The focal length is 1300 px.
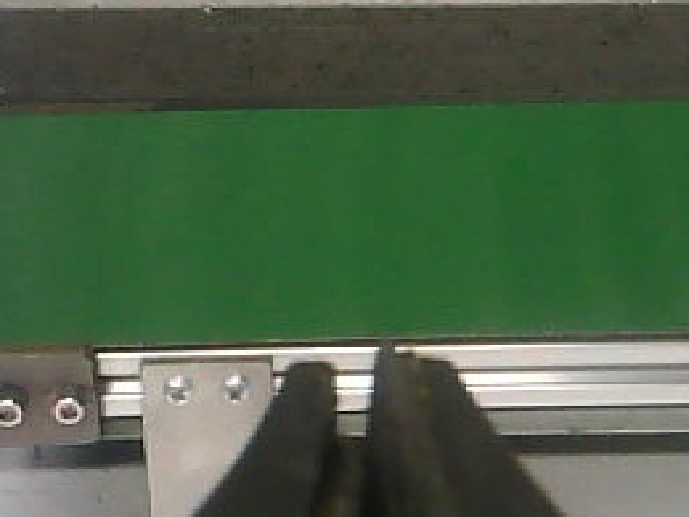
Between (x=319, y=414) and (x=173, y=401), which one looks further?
(x=173, y=401)

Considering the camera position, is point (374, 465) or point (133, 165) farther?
point (133, 165)

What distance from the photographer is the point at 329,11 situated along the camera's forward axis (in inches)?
19.60

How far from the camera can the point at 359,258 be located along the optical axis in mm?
375

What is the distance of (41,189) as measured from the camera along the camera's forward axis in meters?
0.41

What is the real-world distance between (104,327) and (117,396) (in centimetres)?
1.8

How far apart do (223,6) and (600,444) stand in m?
0.22

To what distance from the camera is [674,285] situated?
36.0 cm

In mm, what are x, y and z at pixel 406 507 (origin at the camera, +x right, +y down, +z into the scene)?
(5, 18, 97)

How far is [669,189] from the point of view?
40.7cm

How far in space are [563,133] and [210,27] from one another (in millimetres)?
147

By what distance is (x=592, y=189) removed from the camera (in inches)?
16.08

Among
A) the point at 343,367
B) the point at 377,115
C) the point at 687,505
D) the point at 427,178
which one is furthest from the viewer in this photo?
the point at 377,115

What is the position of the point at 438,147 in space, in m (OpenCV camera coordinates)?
(0.032, -0.038, 0.436)

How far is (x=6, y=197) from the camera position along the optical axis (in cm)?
41.1

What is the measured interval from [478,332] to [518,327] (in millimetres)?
11

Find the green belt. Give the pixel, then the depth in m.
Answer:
(586,213), 0.395 m

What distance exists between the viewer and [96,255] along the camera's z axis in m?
0.38
